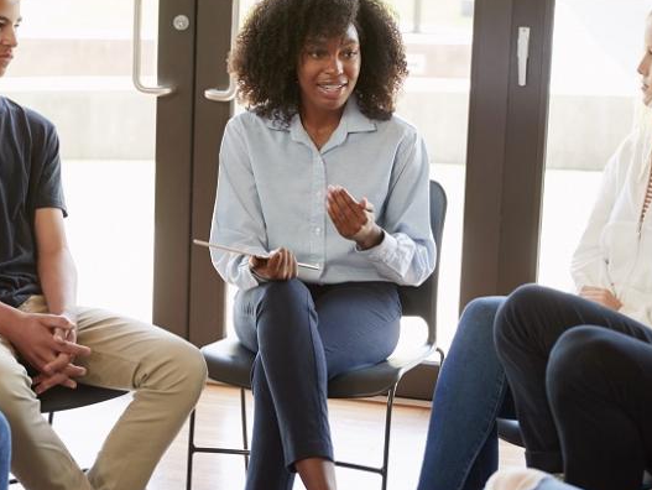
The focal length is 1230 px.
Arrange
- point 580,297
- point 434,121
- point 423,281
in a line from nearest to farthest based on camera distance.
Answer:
1. point 580,297
2. point 423,281
3. point 434,121

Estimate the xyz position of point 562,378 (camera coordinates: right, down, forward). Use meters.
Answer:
(0.39, 0.22, 2.02)

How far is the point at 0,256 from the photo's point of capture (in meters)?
2.62

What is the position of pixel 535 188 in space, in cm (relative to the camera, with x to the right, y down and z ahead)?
(60, -16, 353)

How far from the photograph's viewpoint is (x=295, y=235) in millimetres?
2789

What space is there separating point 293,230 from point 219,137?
106cm

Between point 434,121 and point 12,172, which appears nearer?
point 12,172

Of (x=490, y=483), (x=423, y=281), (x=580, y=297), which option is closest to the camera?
(x=490, y=483)

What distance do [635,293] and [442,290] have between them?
1.25 metres

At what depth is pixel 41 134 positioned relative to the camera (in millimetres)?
2735

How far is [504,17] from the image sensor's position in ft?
11.3

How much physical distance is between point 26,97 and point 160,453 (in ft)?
6.31

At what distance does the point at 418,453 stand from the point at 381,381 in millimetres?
972

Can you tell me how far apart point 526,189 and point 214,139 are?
0.97 m

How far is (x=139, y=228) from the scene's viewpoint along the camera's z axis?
13.0 feet

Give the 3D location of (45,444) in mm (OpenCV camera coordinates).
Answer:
(-526, 374, 2306)

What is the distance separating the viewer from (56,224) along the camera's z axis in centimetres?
271

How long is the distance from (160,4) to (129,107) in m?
0.35

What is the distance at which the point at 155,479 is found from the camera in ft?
10.5

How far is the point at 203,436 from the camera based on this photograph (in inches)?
139

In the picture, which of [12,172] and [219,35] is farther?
[219,35]

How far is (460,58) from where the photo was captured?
11.7 feet
